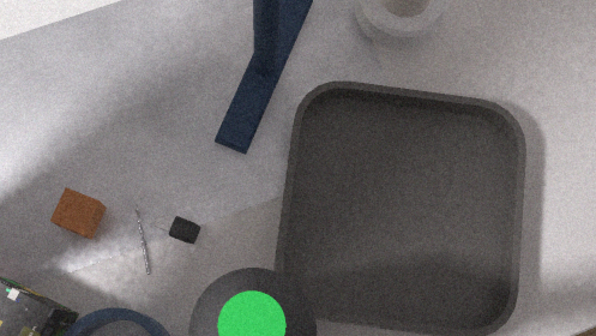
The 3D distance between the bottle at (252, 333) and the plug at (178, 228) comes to 12.1 inches.
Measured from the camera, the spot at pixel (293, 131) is 24.7 inches away.
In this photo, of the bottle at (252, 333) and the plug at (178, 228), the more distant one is the plug.
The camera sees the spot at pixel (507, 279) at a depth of 24.2 inches.
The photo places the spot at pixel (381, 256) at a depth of 24.8 inches.
